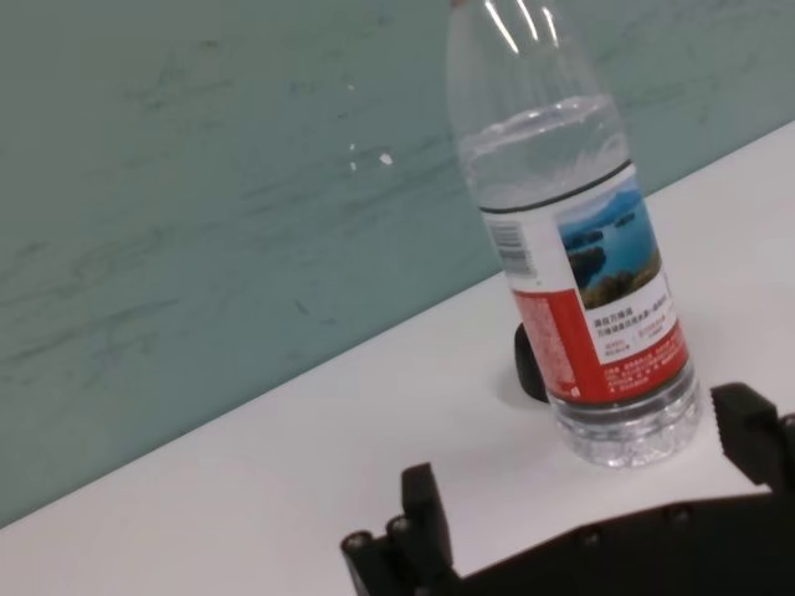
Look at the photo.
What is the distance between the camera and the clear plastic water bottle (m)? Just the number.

0.272

